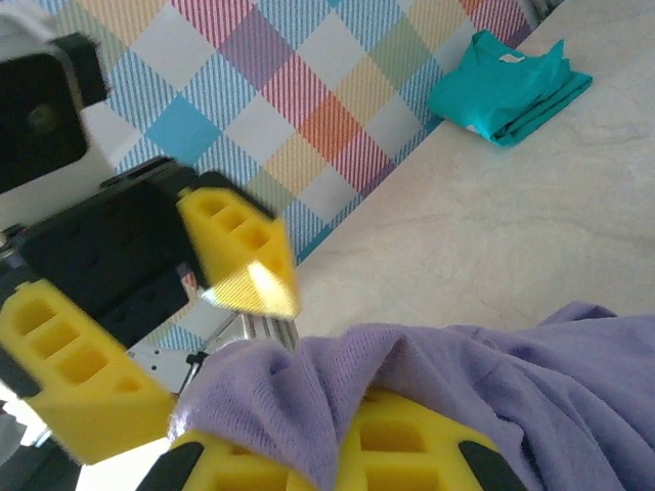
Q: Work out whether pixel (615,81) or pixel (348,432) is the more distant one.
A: pixel (615,81)
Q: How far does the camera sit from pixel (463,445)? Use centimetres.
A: 6.2 cm
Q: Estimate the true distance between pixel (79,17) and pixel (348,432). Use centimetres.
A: 67.8 cm
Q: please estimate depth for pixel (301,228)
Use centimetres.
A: 77.4 cm
